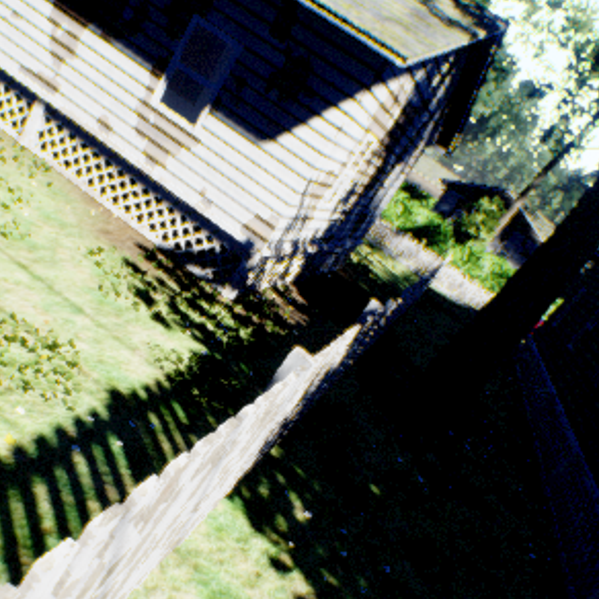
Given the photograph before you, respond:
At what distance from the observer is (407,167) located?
19806 millimetres

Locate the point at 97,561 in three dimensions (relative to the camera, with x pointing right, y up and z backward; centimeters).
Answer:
(-78, -101, -233)

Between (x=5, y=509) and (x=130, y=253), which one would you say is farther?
(x=130, y=253)

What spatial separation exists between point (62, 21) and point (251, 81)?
3.78 meters

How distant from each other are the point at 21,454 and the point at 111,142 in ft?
26.7

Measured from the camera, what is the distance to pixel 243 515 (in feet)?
20.2

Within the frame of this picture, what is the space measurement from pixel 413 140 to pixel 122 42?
8.39 meters

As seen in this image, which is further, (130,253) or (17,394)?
(130,253)

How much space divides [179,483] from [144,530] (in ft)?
1.07

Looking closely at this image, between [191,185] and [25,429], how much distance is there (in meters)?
7.19

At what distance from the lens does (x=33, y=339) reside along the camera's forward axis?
21.9 ft

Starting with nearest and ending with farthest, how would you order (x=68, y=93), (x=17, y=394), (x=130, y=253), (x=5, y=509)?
(x=5, y=509)
(x=17, y=394)
(x=130, y=253)
(x=68, y=93)

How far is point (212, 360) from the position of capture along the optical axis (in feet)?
29.8

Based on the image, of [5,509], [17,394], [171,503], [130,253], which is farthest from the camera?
[130,253]

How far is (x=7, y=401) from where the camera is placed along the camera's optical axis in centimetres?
548

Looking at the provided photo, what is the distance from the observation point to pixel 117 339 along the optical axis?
7880mm

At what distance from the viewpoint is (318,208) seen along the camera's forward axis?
13.4 metres

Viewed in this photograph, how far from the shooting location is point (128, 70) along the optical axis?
468 inches

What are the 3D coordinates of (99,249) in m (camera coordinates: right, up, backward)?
(-3.17, 0.75, -10.13)

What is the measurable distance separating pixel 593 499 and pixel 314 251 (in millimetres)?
7529

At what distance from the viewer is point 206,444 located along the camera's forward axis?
2.88 m

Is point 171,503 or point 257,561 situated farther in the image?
point 257,561

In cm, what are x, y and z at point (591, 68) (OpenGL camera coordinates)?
(2012, 1575, -5285)
